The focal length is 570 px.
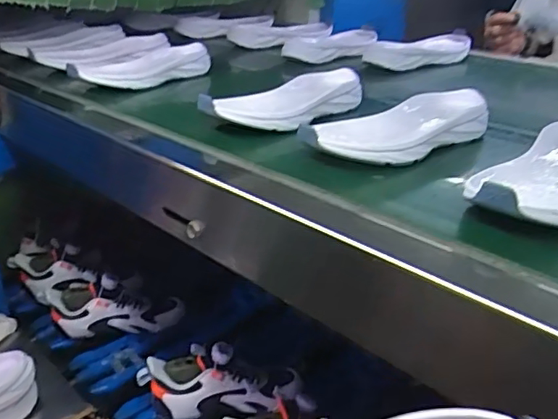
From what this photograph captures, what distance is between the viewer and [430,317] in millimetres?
355

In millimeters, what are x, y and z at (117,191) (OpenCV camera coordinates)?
(-172, -20, 607)

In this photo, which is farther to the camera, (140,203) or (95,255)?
(95,255)

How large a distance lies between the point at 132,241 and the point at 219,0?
498mm

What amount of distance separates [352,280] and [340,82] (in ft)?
1.14

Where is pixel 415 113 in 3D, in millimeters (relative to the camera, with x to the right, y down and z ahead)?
(142, -100, 593)

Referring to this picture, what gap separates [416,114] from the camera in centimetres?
59.3

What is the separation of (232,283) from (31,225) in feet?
1.31

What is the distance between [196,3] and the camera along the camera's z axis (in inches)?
42.17

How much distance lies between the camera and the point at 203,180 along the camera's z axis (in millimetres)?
489

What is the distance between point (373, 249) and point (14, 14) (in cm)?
95.7

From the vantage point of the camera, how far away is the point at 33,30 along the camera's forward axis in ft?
3.37

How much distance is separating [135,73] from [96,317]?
385 millimetres

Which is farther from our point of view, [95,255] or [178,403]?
[95,255]

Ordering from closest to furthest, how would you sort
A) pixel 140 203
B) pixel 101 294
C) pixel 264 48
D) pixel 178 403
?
1. pixel 140 203
2. pixel 178 403
3. pixel 101 294
4. pixel 264 48

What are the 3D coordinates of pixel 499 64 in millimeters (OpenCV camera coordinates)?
(354, -233, 918)

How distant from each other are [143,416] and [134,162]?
1.307 ft

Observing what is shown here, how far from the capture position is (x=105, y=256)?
3.606 ft

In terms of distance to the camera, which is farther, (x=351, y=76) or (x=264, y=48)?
(x=264, y=48)

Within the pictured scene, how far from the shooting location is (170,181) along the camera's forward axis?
20.86 inches

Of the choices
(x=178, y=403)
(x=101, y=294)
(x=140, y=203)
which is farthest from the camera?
(x=101, y=294)

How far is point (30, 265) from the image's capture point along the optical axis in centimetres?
100.1

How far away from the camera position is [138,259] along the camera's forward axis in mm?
1107
